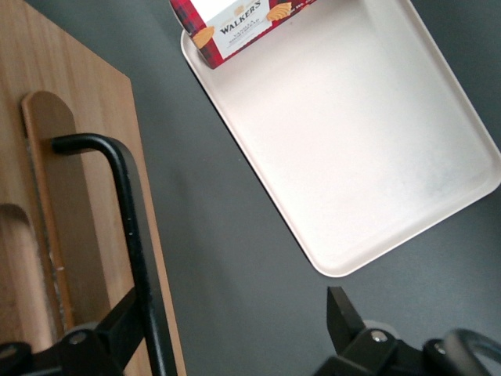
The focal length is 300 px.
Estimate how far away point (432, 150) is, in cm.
37.9
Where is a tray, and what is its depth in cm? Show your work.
Position in the image: (352, 119)
Opposite edges: (291, 19), (418, 233)
Size in pixels = √((418 - 291)² + (233 - 19)²) = 249 px
Physical size ≈ 31.7 cm
Distance from the camera = focal length × physical size / size in pixels = 300 × 31.7 / 249 = 38.2 cm
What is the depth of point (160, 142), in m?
0.402
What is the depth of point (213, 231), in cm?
40.6
